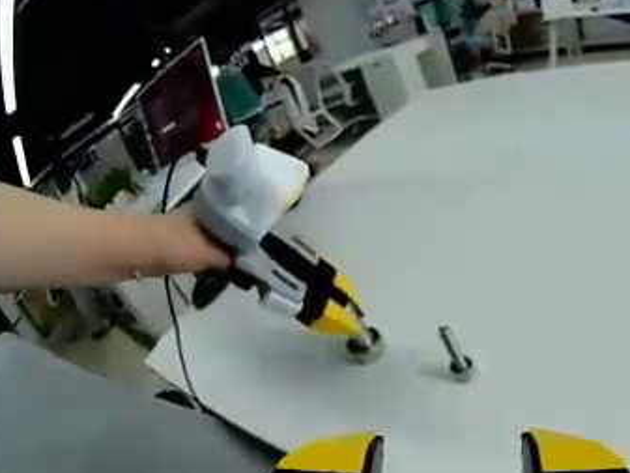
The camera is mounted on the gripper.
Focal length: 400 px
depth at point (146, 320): 2.26 m
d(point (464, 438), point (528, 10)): 5.34 m
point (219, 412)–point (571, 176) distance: 0.55 m
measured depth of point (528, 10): 3.90 m
